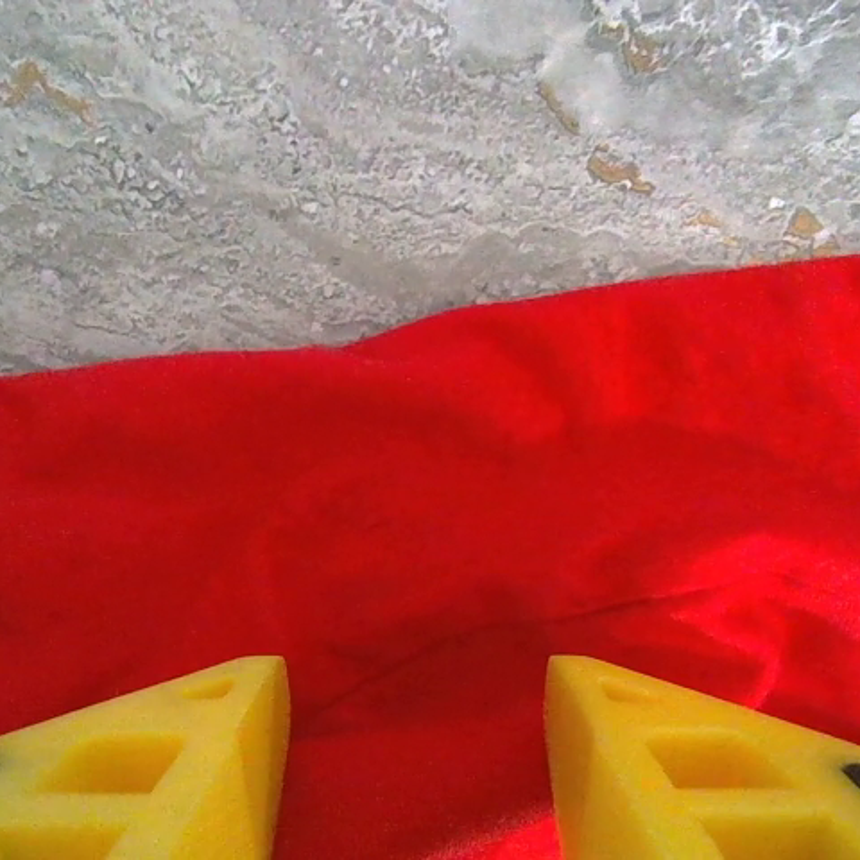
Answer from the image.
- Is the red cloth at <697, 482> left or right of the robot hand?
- right
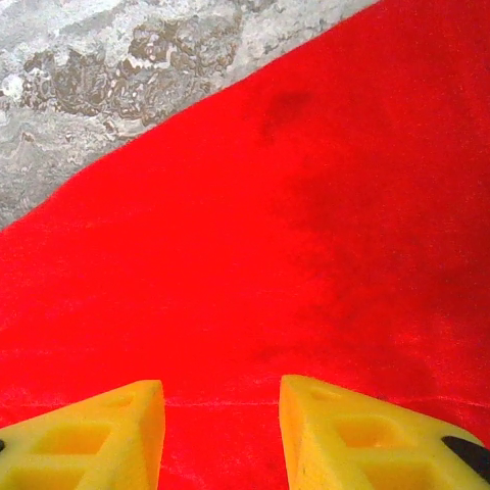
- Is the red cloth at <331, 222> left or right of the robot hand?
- right
